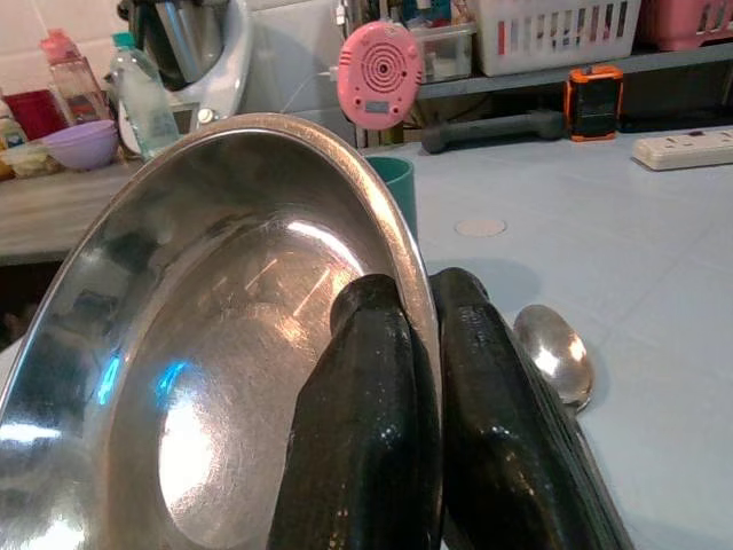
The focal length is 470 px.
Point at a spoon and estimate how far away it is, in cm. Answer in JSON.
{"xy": [556, 353], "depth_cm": 24.3}
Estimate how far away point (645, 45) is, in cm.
71.5
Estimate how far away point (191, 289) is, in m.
0.169
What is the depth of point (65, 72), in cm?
99.7
